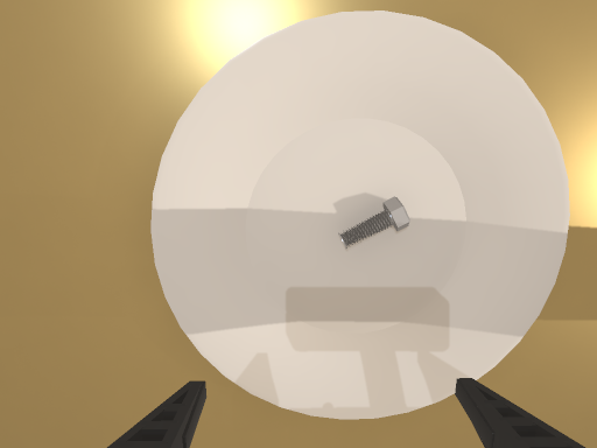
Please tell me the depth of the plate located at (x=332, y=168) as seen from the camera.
about 7.7 inches
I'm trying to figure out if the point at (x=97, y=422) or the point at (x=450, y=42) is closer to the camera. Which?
the point at (x=450, y=42)
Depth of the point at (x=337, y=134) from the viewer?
about 7.6 inches
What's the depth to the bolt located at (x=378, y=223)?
about 7.6 inches
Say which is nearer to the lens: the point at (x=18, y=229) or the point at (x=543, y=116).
the point at (x=543, y=116)
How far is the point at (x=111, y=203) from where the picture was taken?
about 8.0 inches
